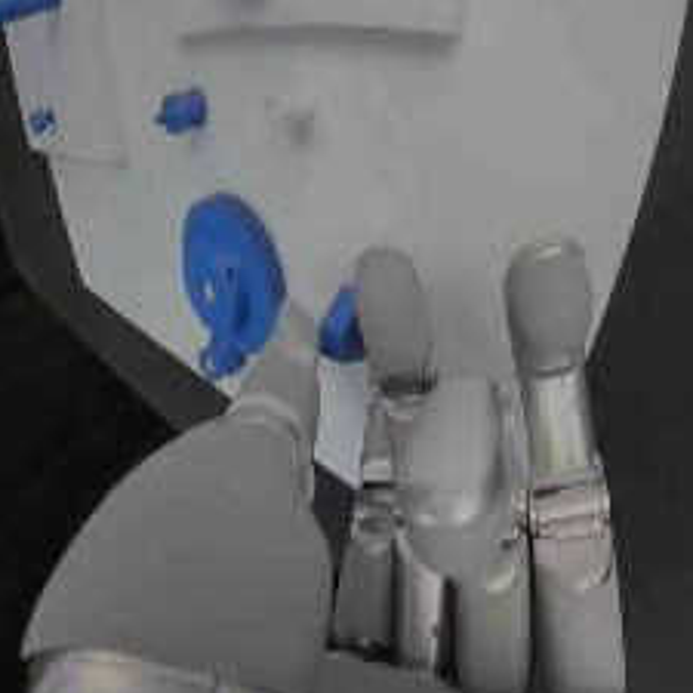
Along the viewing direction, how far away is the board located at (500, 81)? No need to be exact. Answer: I'd estimate 0.10 meters.
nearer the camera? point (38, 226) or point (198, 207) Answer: Point (198, 207), I think.
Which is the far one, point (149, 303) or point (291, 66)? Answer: Farther: point (149, 303)
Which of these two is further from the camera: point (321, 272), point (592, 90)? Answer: It's point (321, 272).
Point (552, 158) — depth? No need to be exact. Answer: Depth: 0.10 meters.
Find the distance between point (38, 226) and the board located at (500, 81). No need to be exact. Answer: Estimated: 0.49 meters.
